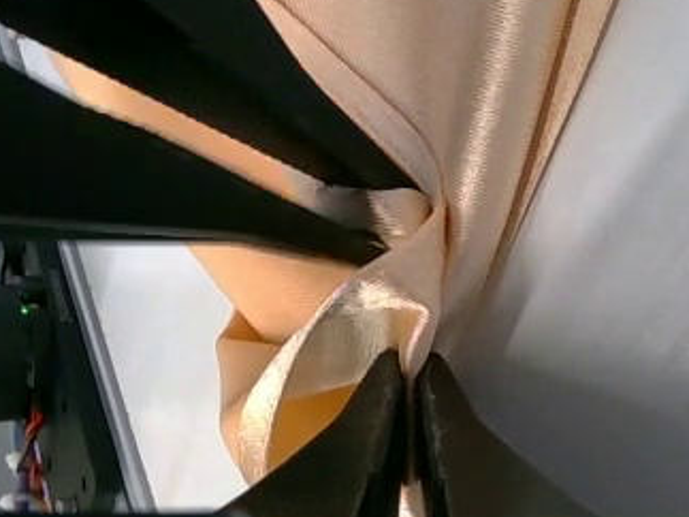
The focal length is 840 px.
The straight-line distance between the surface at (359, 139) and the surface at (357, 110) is 1.1 inches.
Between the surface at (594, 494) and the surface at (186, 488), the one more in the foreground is the surface at (594, 494).
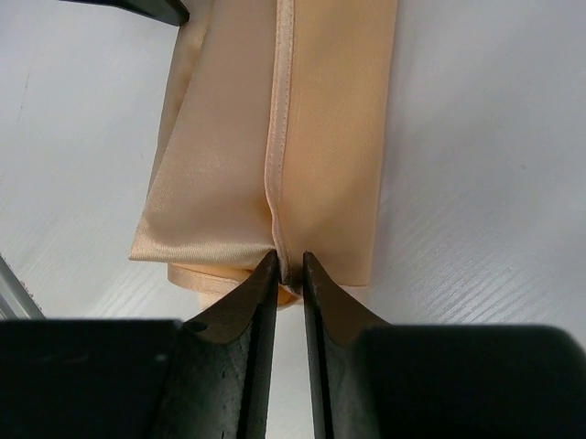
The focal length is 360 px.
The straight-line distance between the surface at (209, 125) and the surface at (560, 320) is 6.5 inches.
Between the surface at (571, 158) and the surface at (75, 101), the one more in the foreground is the surface at (571, 158).
